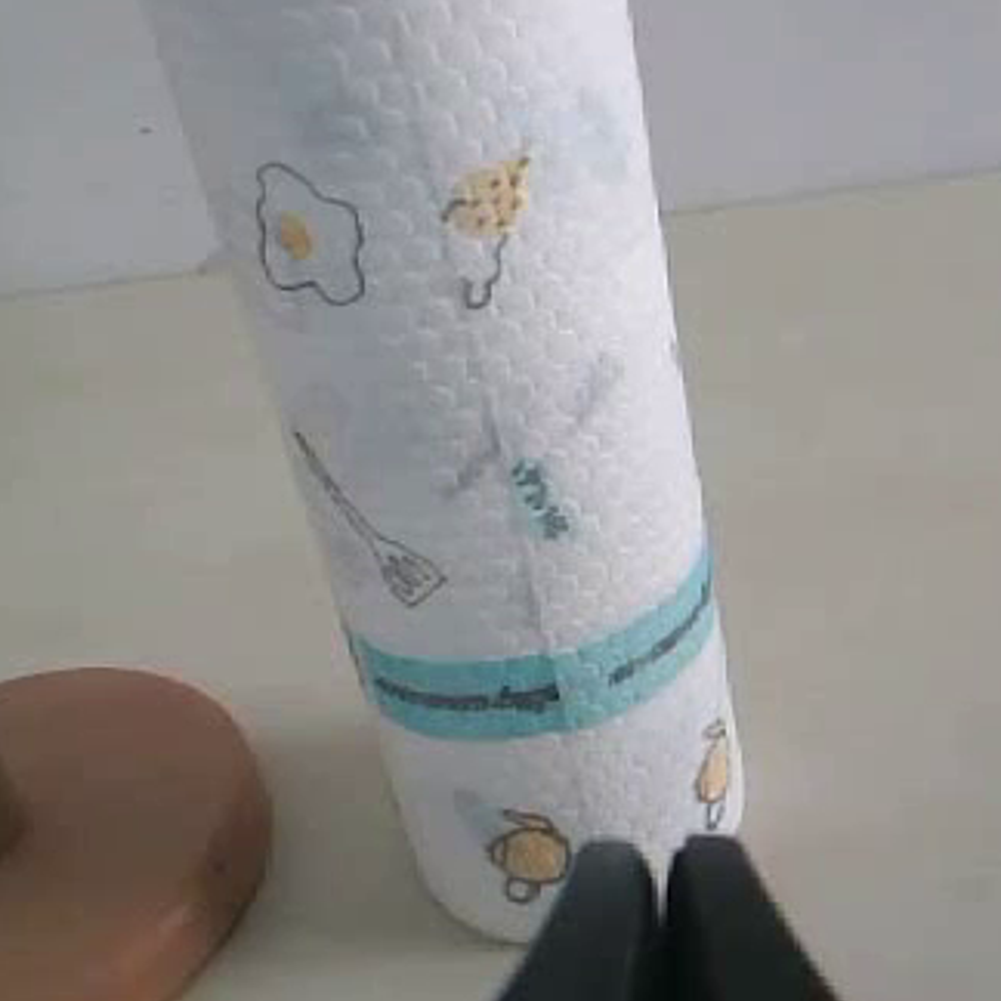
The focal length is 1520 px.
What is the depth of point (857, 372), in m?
0.55
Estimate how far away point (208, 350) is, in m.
0.64
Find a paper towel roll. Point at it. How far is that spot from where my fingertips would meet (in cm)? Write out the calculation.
Where the fingertips would meet: at (664, 945), depth ≈ 12.0 cm
Paper towel roll: at (400, 50), depth ≈ 23.6 cm
Forward = object depth − fingertip depth = 23.6 − 12.0 = 11.6 cm
Right of the fingertips ≈ -4.1 cm
Down from the fingertips ≈ -10.8 cm
Distance = √(forward² + right² + down²) = √(11.6² + (-4.1)² + (-10.8)²) = 16.4 cm
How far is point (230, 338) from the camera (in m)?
0.65
